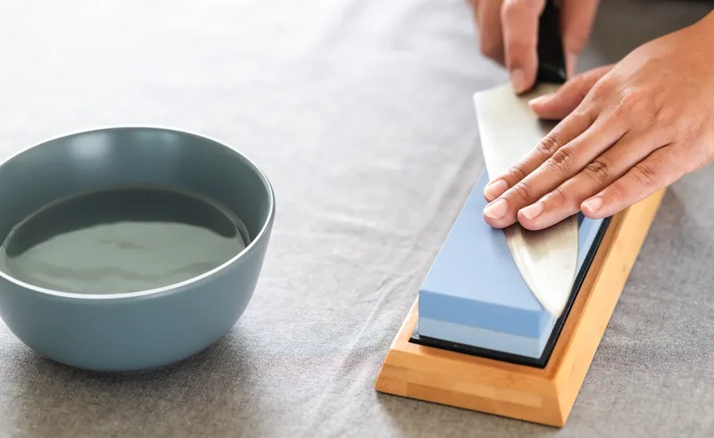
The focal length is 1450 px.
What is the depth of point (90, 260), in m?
0.78
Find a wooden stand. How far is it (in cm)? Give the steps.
Location: (526, 380)
Opposite edges: (392, 393), (662, 195)
Span in pixels = √((662 - 392)² + (393 - 195)²) = 335 px
True span ≈ 17.6 cm
Distance from the camera = focal length · true span / span in pixels = 1450 · 17.6 / 335 = 76.2 cm
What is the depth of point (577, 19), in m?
1.01
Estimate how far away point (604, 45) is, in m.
1.12
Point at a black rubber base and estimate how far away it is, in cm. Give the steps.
Location: (553, 334)
Opposite edges: (427, 346), (609, 225)
Span in pixels = √((609 - 427)² + (346 - 225)²) = 219 px
True span ≈ 11.5 cm
Distance from the camera = focal length · true span / span in pixels = 1450 · 11.5 / 219 = 76.1 cm
